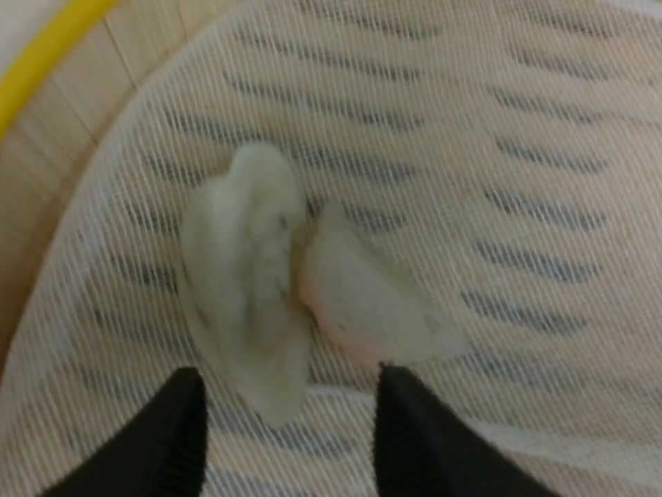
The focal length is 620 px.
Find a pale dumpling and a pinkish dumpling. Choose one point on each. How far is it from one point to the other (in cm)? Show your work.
Pale dumpling: at (249, 276), depth ≈ 14.4 cm
Pinkish dumpling: at (372, 296), depth ≈ 14.4 cm
Difference in the image plane ≈ 2.9 cm
Depth difference = 14.4 − 14.4 = 0.0 cm
Straight-line distance = √(difference in the image plane² + depth difference²) = √(2.9² + 0.0²) = 2.9 cm
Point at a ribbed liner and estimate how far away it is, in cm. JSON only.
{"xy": [531, 213], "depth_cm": 15.5}
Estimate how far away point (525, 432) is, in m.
0.14
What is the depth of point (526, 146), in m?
0.16
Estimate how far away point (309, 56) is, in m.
0.16
